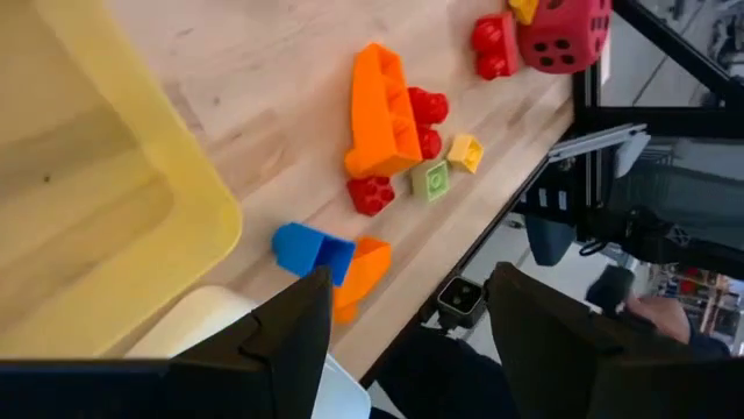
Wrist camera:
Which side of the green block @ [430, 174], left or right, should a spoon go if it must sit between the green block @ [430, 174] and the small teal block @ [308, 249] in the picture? left
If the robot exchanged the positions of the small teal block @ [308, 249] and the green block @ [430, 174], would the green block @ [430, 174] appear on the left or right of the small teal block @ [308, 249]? left
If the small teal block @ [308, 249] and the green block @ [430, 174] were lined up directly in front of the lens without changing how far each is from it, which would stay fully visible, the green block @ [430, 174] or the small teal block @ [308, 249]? the small teal block
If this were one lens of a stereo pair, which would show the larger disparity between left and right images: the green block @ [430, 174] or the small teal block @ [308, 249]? the small teal block
